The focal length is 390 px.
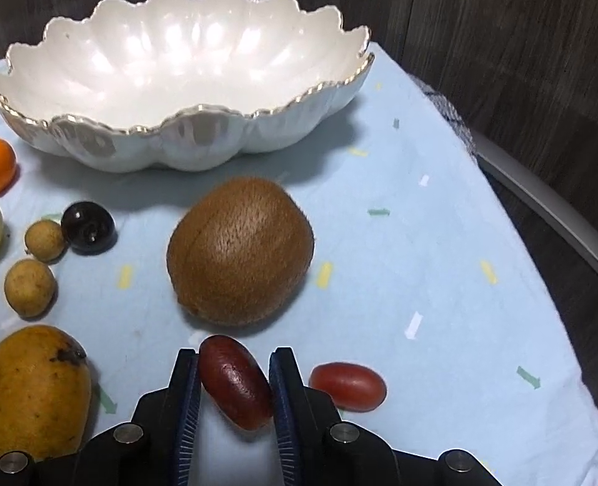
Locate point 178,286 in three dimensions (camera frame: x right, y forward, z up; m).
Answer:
(-0.046, 0.143, -0.017)

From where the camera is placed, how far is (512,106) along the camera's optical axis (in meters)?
0.354

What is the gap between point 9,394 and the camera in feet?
0.303

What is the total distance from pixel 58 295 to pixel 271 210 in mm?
112

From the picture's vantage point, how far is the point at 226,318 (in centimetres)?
14.3

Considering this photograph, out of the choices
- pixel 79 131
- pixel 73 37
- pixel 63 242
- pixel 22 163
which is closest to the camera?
pixel 79 131

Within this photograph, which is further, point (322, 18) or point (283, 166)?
point (322, 18)

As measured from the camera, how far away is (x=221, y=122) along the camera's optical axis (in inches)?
6.32

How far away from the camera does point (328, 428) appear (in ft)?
0.250

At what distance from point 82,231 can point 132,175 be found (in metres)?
0.066

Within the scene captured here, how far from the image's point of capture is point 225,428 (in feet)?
0.427

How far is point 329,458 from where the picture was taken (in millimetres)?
70

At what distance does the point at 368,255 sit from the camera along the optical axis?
0.195 m

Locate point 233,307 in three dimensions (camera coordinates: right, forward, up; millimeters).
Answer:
(-24, 139, -24)

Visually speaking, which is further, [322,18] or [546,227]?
[546,227]

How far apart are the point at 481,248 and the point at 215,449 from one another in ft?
0.570

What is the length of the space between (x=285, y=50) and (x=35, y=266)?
0.281m
